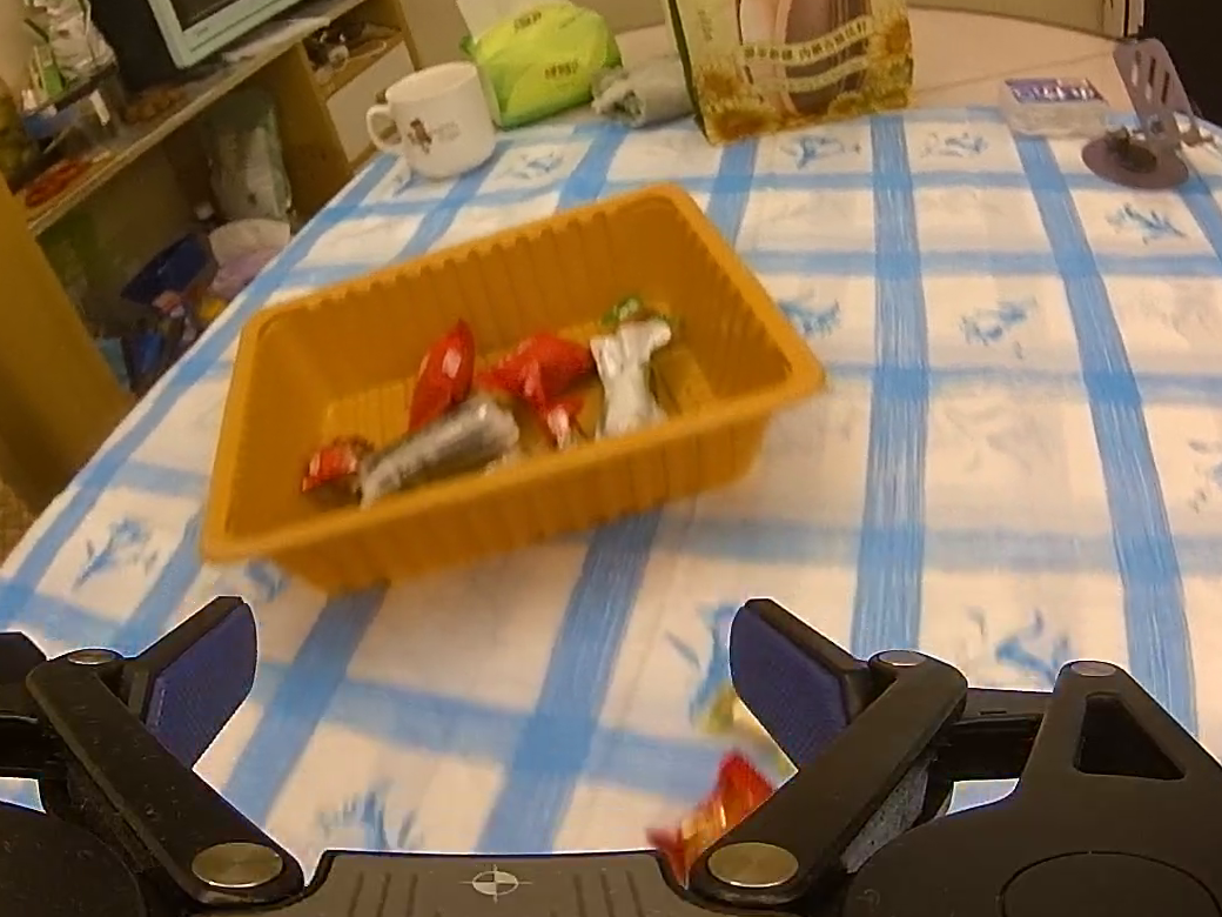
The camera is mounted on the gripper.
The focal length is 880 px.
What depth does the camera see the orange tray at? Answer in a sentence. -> It's roughly 36.6 cm from the lens.
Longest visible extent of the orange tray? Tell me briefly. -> Around 27.3 cm, longest side.
